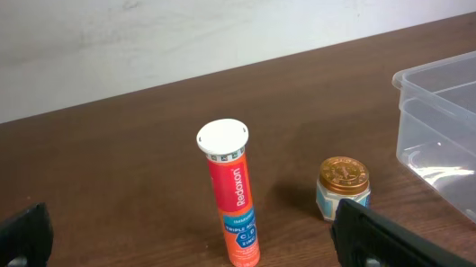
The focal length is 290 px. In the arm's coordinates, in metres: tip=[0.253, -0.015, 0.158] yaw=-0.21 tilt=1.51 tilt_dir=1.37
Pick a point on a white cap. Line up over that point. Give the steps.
White cap: pixel (222, 137)
Going straight down, the gripper lands: below the picture
Error right in the picture ≈ 0.012 m
Error up in the picture ≈ 0.083 m
Picture right, in the arm's axes = (cos(yaw), sin(yaw)) = (cos(-0.21), sin(-0.21)) = (0.978, -0.208)
Picture up, in the arm's axes = (-sin(yaw), cos(yaw)) = (0.208, 0.978)
Move = error right · picture right + error up · picture up = 0.012 · (0.978, -0.208) + 0.083 · (0.208, 0.978) = (0.029, 0.079) m
Target = tip + move = (0.253, -0.015) + (0.029, 0.079) = (0.282, 0.064) m
Length of the move = √(0.029² + 0.079²) = 0.084 m
Already lined up (within 0.02 m)? 0.084 ≥ 0.02, so no
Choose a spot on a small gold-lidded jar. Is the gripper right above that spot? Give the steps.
Small gold-lidded jar: pixel (342, 186)
Going straight down, the gripper lands: below the picture
Error right in the picture ≈ 0.100 m
Error up in the picture ≈ 0.111 m
Picture right, in the arm's axes = (cos(yaw), sin(yaw)) = (cos(-0.21), sin(-0.21)) = (0.978, -0.208)
Picture up, in the arm's axes = (-sin(yaw), cos(yaw)) = (0.208, 0.978)
Move = error right · picture right + error up · picture up = 0.100 · (0.978, -0.208) + 0.111 · (0.208, 0.978) = (0.121, 0.088) m
Target = tip + move = (0.253, -0.015) + (0.121, 0.088) = (0.374, 0.073) m
Length of the move = √(0.121² + 0.088²) = 0.150 m
Lined up (within 0.02 m)? 0.150 ≥ 0.02, so no
